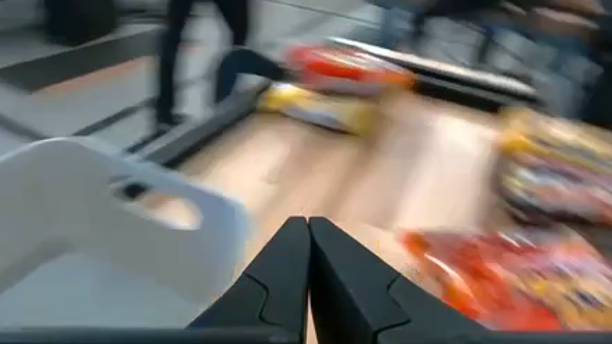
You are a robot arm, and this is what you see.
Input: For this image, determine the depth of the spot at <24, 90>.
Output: The spot at <24, 90> sits about 7.9 ft away.
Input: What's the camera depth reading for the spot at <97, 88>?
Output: 8.4 ft from the camera.
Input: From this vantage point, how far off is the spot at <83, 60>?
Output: I'd estimate 9.5 ft.
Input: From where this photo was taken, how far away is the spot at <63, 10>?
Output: Roughly 9.7 ft from the viewpoint.
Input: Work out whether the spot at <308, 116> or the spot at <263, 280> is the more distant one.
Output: The spot at <308, 116> sits farther back.
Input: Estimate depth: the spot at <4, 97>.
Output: The spot at <4, 97> sits about 7.6 ft away.
